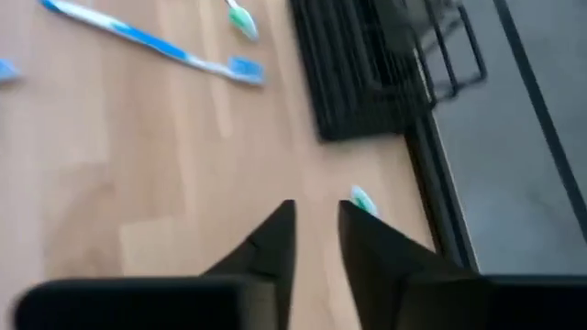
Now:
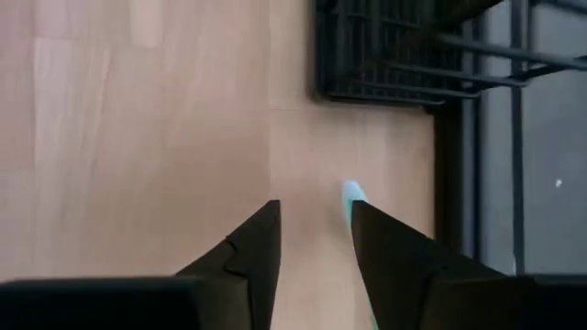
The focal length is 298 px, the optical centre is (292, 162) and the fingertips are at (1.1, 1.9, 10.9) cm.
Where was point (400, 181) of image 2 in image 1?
[391, 182]
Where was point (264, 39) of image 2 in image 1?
[286, 115]
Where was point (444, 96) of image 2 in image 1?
[406, 117]
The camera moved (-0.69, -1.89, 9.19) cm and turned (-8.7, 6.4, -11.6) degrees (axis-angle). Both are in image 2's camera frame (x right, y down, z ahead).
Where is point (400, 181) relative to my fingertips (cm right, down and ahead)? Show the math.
Same point in image 1: (391, 182)
Lens distortion: small
With the camera's turn undone = (391, 182) rotated by (8.7, -6.4, 11.6) degrees = (354, 153)
Shift in x = 354 - 400 = -46 px
Pixels from centre = 354 - 292 = 62 px
Depth = (focal length × move right - pixels from centre × move ahead) / shift = (298 × (-0.69) - 62 × 9.19) / (-46) = (-205.62 - 569.78) / (-46) = -775.4 / (-46) = 16.9 cm
Right of the camera = (x - centre x) × depth / focal length = (400 - 292) × 16.9 / 298 = 6.1 cm
Down from the camera = (y - centre y) × depth / focal length = (181 - 162) × 16.9 / 298 = 1.1 cm
From the fingertips = (right, down, depth) - fingertips = (6.1, 1.1, 16.9) - (1.1, 1.9, 10.9) = (5.0, -0.8, 6.0) cm
Between the fingers? no
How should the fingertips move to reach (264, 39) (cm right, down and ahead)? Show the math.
Same point in image 1: (286, 115)
Lens distortion: small
With the camera's turn undone = (286, 115) rotated by (8.7, -6.4, 11.6) degrees = (267, 63)
Shift in y = 63 - 39 = 24 px
Pixels from centre = 63 - 162 = -99 px
Depth = (focal length × move down - pixels from centre × move ahead) / shift = (298 × (-1.89) - (-99) × 9.19) / 24 = (-563.22 - (-909.81)) / 24 = 346.59 / 24 = 14.4 cm
Right of the camera = (x - centre x) × depth / focal length = (264 - 292) × 14.4 / 298 = -1.4 cm
Down from the camera = (y - centre y) × depth / focal length = (39 - 162) × 14.4 / 298 = -5.9 cm
From the fingertips = (right, down, depth) - fingertips = (-1.4, -5.9, 14.4) - (1.1, 1.9, 10.9) = (-2.5, -7.8, 3.5) cm
Between the fingers? no
